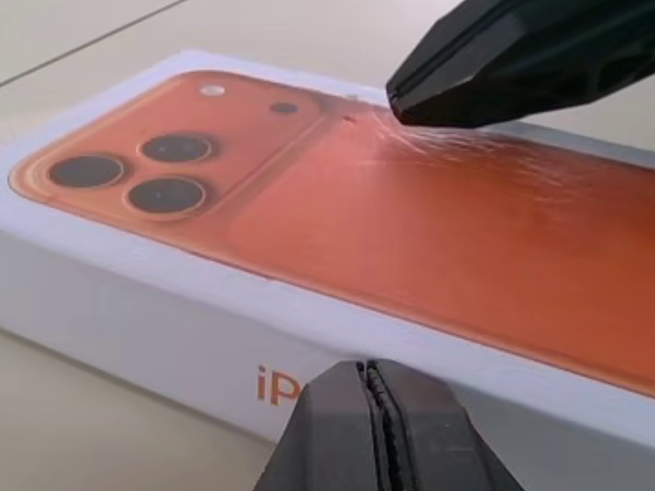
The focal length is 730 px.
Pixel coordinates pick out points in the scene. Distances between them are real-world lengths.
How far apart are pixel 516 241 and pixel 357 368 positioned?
1.89 inches

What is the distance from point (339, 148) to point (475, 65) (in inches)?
1.29

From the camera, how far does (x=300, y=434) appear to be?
0.075 metres

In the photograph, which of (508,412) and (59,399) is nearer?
(508,412)

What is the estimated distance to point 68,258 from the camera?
0.426 feet

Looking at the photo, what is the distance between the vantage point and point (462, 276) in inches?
4.81

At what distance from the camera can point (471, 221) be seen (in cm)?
13.8

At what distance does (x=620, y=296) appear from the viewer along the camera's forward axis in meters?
0.119

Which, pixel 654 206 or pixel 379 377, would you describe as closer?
pixel 379 377

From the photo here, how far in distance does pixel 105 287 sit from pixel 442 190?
6.8 cm

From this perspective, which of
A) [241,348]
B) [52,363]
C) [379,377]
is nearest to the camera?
[379,377]

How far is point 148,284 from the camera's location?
123 mm

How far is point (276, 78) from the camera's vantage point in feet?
0.634

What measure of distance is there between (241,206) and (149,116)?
0.152 feet

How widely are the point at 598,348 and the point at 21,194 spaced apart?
0.357ft

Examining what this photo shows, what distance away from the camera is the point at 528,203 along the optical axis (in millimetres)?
144

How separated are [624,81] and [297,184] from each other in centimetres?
7.5

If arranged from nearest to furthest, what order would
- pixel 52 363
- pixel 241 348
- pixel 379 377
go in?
1. pixel 379 377
2. pixel 241 348
3. pixel 52 363

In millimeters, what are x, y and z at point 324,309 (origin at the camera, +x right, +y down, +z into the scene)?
(0, 10, 113)

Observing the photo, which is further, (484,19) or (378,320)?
(484,19)

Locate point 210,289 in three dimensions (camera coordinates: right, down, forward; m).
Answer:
(-0.019, 0.007, 0.120)

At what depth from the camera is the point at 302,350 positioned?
11.1cm

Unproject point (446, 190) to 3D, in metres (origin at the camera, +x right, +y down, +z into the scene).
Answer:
(0.024, -0.011, 0.148)
